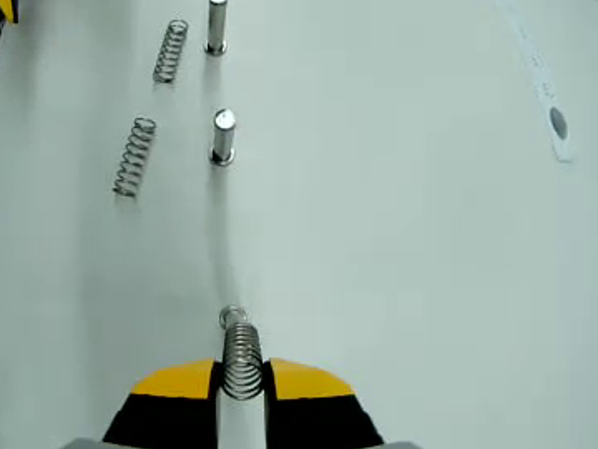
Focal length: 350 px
Question: Find the distance between the surface at x=352, y=210 and the surface at x=176, y=49.
Answer: 17.4 cm

Question: The surface at x=78, y=368 closer than 10 cm to the lens?
Answer: no

Question: Depth of the surface at x=216, y=92 from the viewer?
Answer: 23.1 cm

Question: Under 50 cm from the camera, the surface at x=29, y=212?
Answer: yes

Question: In this picture, how far from the camera is the surface at x=176, y=49?
Answer: 22.5 cm

Question: Estimate the camera's range to the surface at x=352, y=210.
Answer: 24.3 cm

